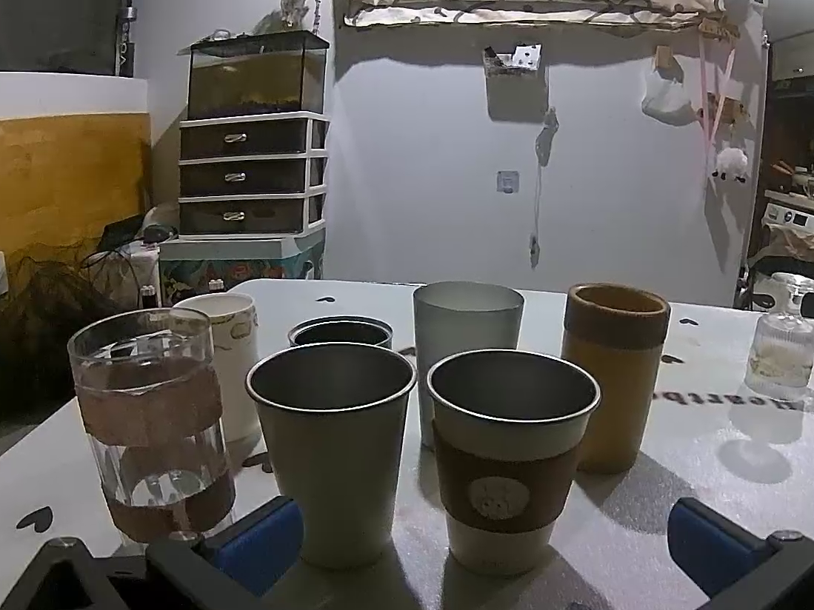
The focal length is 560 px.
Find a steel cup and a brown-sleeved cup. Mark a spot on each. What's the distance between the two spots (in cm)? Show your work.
Steel cup: pixel (332, 447), depth ≈ 24.1 cm
Brown-sleeved cup: pixel (508, 463), depth ≈ 24.8 cm
Difference in the image plane ≈ 7.9 cm
Depth difference = 24.8 - 24.1 = 0.7 cm
Straight-line distance = √(difference in the image plane² + depth difference²) = √(7.9² + 0.7²) = 7.9 cm
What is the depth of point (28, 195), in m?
0.84
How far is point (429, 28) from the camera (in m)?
1.19
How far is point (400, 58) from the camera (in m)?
1.22
